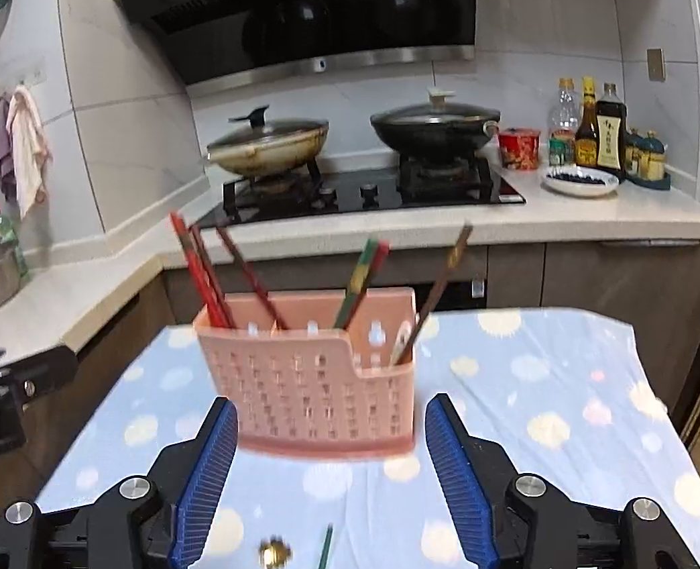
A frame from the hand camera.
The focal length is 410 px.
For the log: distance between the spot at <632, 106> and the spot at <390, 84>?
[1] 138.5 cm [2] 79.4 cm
[2]
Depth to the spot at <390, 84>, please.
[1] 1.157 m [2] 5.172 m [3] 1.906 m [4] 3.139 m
[1]
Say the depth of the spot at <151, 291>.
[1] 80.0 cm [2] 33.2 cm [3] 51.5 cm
[1]
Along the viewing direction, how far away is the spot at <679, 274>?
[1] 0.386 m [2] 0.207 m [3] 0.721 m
[3]
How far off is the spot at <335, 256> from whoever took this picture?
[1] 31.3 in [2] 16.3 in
[1]
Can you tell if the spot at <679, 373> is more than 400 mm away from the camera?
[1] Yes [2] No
[1]
